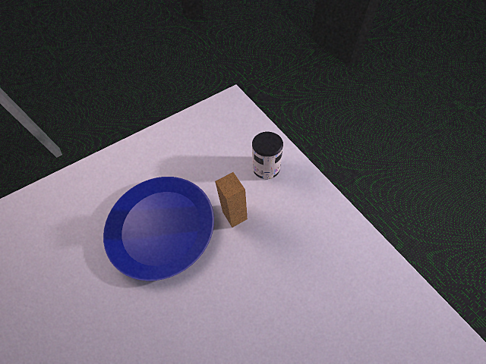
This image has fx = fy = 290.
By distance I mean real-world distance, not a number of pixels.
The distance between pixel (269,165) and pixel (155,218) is 30.7 cm.
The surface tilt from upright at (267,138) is 90°.
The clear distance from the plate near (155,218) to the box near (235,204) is 2.1 cm.
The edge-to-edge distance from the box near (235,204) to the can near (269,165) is 9.3 cm.
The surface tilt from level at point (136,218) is 0°.
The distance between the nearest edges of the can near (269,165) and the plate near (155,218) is 14.0 cm.
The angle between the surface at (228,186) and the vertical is 90°.
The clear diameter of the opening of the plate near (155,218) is 25.8 cm.
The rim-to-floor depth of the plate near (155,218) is 1.7 cm.
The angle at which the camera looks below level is 60°.
